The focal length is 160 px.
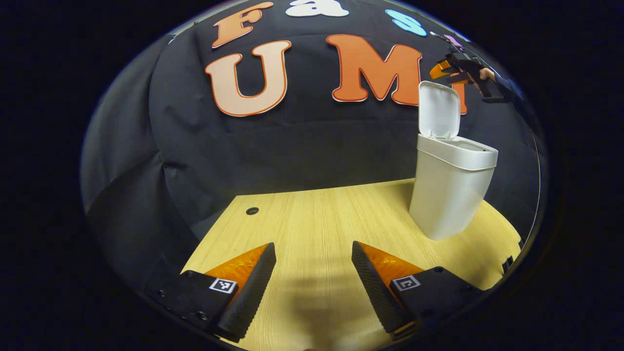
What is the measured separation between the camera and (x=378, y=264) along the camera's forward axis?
9.4 cm

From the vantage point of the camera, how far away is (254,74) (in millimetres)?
374

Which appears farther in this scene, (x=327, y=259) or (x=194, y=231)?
(x=194, y=231)

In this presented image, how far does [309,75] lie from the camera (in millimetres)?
391

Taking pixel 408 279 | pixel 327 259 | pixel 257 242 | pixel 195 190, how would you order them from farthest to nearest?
pixel 195 190 > pixel 257 242 > pixel 327 259 > pixel 408 279

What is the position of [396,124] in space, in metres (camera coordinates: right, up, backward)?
(0.315, 0.236, -0.485)

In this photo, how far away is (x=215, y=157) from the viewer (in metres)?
0.534

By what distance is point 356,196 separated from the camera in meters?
0.594

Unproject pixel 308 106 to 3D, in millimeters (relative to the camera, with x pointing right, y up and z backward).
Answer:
(-8, 272, -454)

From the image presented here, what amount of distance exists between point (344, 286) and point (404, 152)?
1.901 feet

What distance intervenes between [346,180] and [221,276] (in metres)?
0.593

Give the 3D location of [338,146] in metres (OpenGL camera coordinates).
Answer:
(0.098, 0.134, -0.541)

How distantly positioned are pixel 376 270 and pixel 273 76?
56.2cm

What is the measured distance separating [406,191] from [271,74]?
2.329 feet

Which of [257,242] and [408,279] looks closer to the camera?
[408,279]

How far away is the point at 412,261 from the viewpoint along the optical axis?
0.277 metres

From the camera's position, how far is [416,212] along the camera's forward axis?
1.336ft

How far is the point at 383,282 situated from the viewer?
7.0 centimetres

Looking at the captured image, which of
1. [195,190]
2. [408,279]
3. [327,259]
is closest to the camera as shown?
[408,279]

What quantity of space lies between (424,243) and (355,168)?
40.0cm

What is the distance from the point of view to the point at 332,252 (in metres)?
0.366

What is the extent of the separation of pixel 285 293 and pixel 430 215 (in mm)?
429

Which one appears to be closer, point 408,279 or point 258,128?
point 408,279
